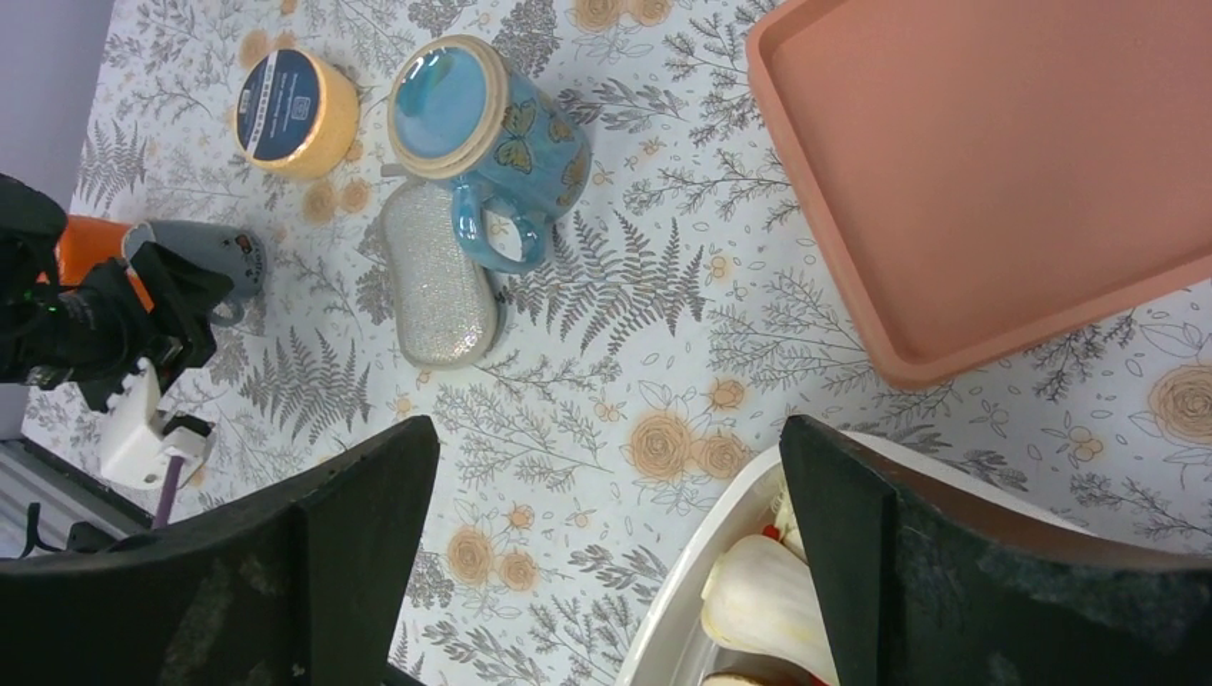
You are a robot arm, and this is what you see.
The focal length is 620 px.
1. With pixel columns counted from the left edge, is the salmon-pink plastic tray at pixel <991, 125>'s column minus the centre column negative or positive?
positive
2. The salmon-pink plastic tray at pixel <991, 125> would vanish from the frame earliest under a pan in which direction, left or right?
left
